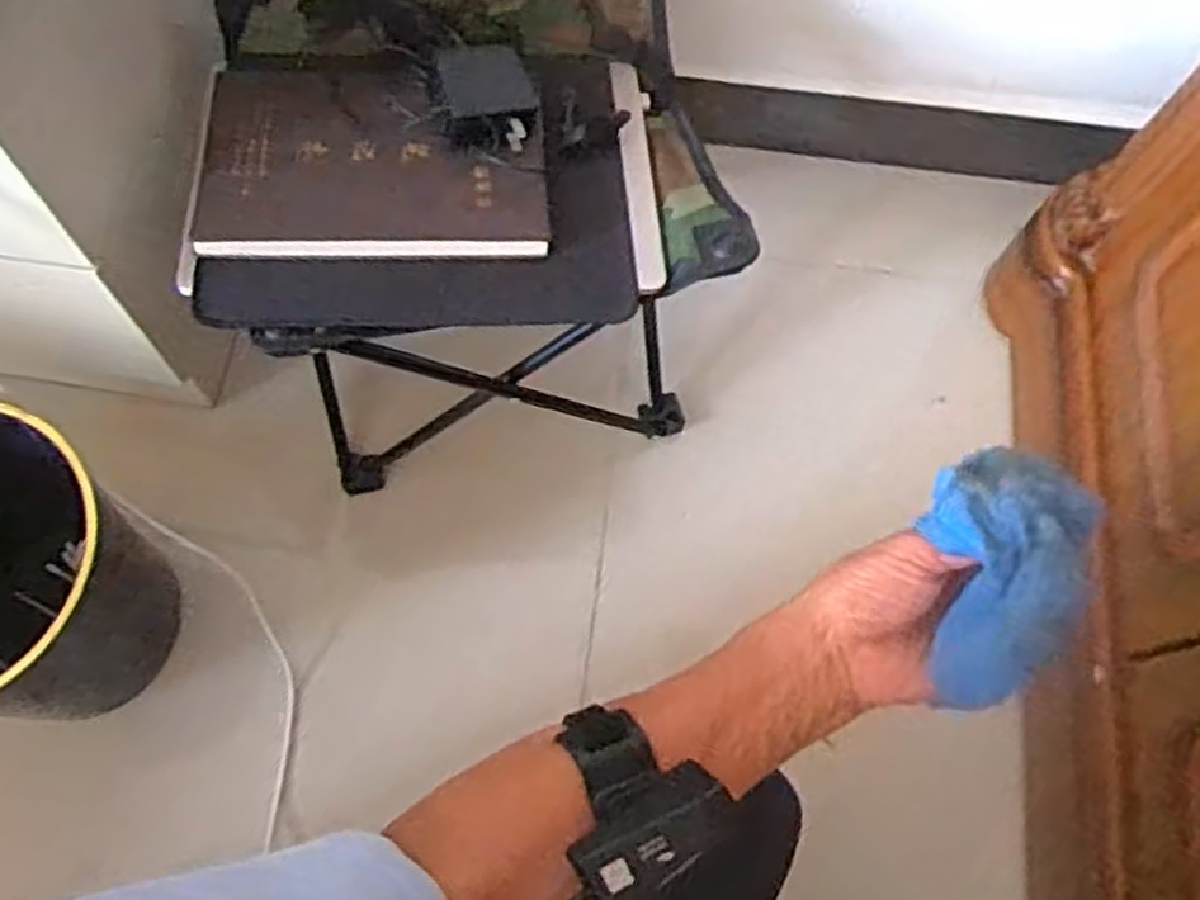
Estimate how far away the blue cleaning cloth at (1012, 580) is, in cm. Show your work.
Edges: (999, 445), (999, 704)
True size ≈ 12.4 cm
Size in the image = 704 - 445 = 259 px
Focal length ≈ 970 px
Distance from the camera = focal length × true size / size in the image = 970 × 12.4 / 259 = 46.4 cm
